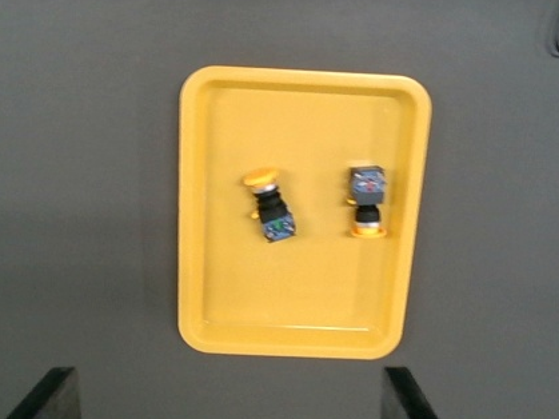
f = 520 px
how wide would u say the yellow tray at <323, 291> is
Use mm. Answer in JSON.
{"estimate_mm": 266}
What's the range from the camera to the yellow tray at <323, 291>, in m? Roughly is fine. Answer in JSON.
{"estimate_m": 0.63}
